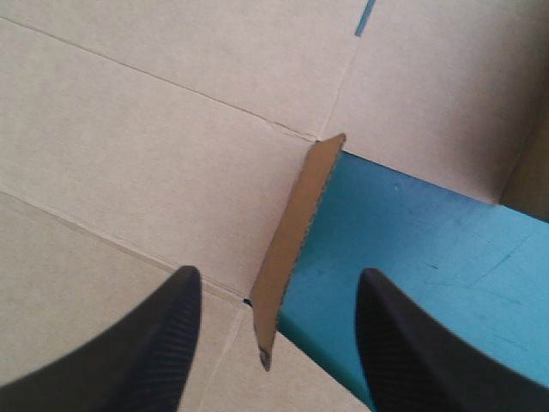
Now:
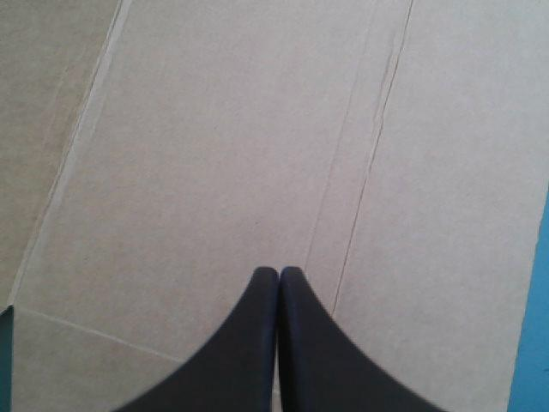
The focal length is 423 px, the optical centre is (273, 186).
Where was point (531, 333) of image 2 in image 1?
out of view
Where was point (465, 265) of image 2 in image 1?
out of view
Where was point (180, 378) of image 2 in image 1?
on the gripper
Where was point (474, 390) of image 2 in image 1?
out of view
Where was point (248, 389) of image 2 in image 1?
on the gripper
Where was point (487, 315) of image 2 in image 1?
out of view
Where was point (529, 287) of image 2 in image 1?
out of view
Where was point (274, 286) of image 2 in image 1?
on the gripper
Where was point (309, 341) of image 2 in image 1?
on the gripper
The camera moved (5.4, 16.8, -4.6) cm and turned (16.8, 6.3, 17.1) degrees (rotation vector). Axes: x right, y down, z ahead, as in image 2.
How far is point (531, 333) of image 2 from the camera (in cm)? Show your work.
In image 1: out of view, so can't triangulate
Depth: about 23.0 cm
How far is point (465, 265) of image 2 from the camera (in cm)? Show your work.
In image 1: out of view, so can't triangulate
Depth: about 23.9 cm
